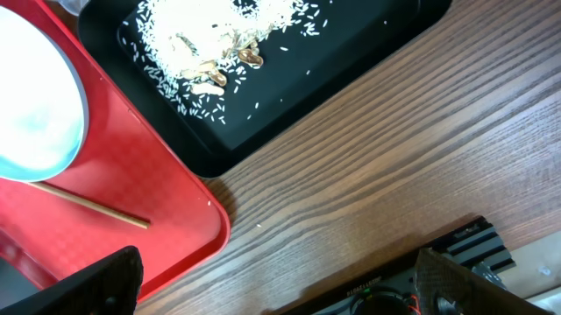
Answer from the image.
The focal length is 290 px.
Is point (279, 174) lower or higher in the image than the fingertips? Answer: higher
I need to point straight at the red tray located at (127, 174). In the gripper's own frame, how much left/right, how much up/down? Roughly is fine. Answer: 18 cm left / 9 cm down
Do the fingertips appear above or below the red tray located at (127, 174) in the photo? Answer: below
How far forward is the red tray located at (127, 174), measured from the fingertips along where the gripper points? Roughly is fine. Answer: 22 cm
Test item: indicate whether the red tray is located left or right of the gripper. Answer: left
